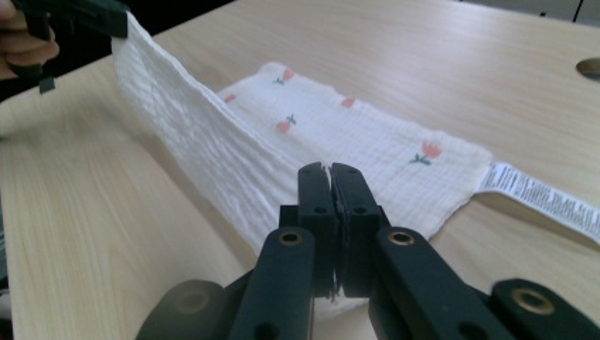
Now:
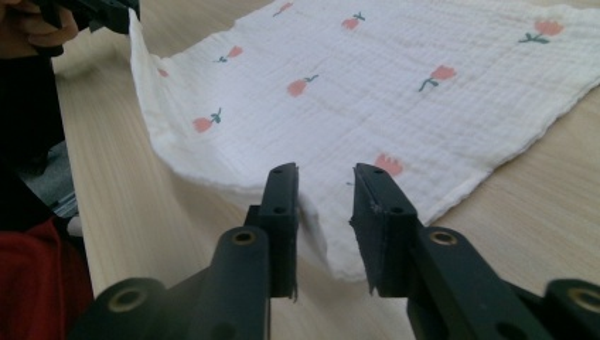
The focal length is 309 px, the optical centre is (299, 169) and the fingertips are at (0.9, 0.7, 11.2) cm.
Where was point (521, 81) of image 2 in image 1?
[408, 201]
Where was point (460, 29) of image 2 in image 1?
[369, 142]
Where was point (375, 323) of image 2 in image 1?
out of view
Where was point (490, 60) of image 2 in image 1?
[388, 177]
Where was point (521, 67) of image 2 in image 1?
[410, 187]
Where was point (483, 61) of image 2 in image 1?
[383, 178]
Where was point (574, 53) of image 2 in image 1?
[446, 177]
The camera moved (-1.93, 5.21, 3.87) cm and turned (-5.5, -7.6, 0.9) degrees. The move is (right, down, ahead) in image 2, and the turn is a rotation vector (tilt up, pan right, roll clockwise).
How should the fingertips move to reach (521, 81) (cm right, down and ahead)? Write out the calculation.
Match in image 1: (408, 201)
Lens distortion: small
Corrected for the turn = (408, 201) rotated by (5.5, 7.6, -0.9) degrees = (456, 170)
Parallax in y = 170 - 81 = 89 px
Pixels from centre = 170 - 169 = 1 px
Depth = (focal length * move down - pixels from centre * move ahead) / parallax = (309 * 5.21 - 1 * 3.87) / 89 = (1609.89 - 3.87) / 89 = 1606.02 / 89 = 18.0 cm
Right of the camera ≈ 13.1 cm
Down from the camera ≈ -5.2 cm
From the fingertips = (right, down, depth) - fingertips = (13.1, -5.2, 18.0) - (0.9, 0.7, 11.2) = (12.2, -5.9, 6.8) cm
If I closed now, would that point be between the fingertips? no
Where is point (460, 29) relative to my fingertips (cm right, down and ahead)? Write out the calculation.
Match in image 1: (369, 142)
Lens distortion: small
Corrected for the turn = (369, 142) rotated by (5.5, 7.6, -0.9) degrees = (414, 108)
Parallax in y = 108 - 29 = 79 px
Pixels from centre = 108 - 169 = -61 px
Depth = (focal length * move down - pixels from centre * move ahead) / parallax = (309 * 5.21 - (-61) * 3.87) / 79 = (1609.89 - (-236.07)) / 79 = 1845.96 / 79 = 23.4 cm
Right of the camera ≈ 12.3 cm
Down from the camera ≈ -10.8 cm
From the fingertips = (right, down, depth) - fingertips = (12.3, -10.8, 23.4) - (0.9, 0.7, 11.2) = (11.4, -11.5, 12.2) cm
If I closed now, would that point be between the fingertips? no
